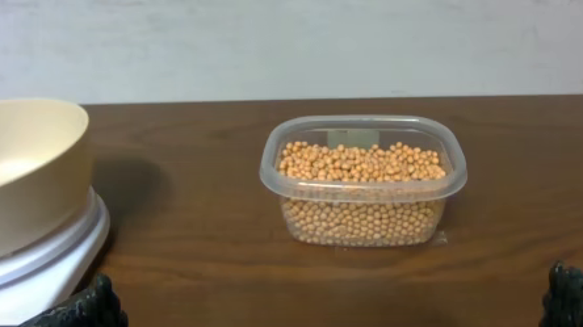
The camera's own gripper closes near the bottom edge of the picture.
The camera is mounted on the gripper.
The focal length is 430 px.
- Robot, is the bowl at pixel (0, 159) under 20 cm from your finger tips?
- no
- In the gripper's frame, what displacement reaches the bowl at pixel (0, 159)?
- left 29.0 cm, down 8.0 cm and forward 27.1 cm
